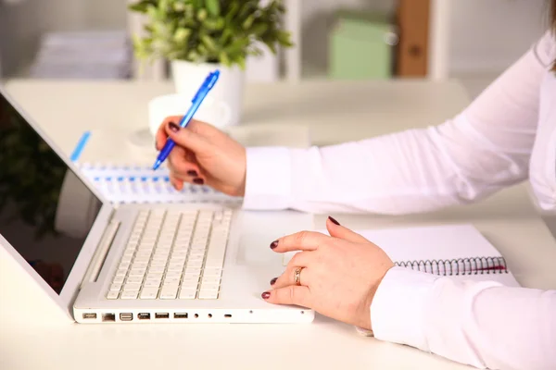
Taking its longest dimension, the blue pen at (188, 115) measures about 0.14 meters.
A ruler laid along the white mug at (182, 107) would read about 0.11 meters.
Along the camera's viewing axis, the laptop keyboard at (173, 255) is 1.33 meters out.
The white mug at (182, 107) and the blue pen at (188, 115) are 0.15 meters apart.
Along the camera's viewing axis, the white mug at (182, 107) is 1.61 meters out.
